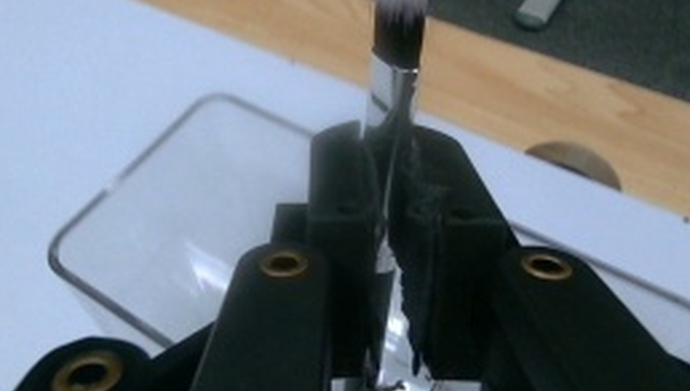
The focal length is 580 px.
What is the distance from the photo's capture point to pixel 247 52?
1.048ft

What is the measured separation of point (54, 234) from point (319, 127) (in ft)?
0.424

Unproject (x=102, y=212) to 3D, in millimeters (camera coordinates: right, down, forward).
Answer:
(-107, 8, 254)

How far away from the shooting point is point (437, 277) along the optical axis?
79 millimetres

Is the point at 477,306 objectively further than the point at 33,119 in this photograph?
No

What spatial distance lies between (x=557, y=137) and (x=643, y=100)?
64mm

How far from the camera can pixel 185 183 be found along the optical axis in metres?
0.263

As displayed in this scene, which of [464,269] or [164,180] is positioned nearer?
[464,269]

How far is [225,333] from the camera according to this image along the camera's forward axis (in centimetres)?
6.1

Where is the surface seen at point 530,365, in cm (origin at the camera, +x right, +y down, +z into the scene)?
(2.0, 1.8, 6.4)

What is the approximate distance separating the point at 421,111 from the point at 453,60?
5.0 centimetres

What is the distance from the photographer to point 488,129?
0.305 m

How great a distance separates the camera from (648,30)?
135.1cm

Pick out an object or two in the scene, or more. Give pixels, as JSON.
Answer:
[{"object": "makeup brush", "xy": [397, 46]}]

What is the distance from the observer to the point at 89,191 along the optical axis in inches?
10.26

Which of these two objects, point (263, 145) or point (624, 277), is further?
point (263, 145)

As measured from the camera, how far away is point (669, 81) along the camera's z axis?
4.108 feet

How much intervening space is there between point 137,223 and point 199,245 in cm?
3.1
